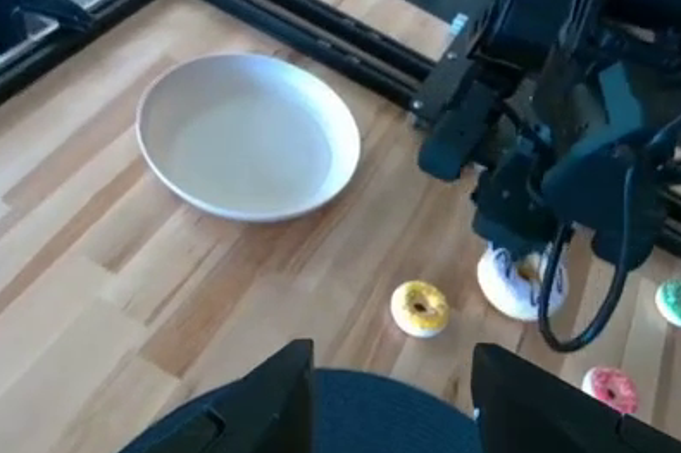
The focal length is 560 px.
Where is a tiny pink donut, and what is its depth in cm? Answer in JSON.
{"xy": [609, 386], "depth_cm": 48.3}
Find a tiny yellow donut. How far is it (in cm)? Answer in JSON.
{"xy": [421, 309], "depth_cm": 48.3}
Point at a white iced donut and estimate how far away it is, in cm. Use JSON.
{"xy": [509, 278], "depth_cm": 49.7}
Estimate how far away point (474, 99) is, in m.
0.550
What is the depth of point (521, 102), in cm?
56.1
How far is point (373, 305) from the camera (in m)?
0.483
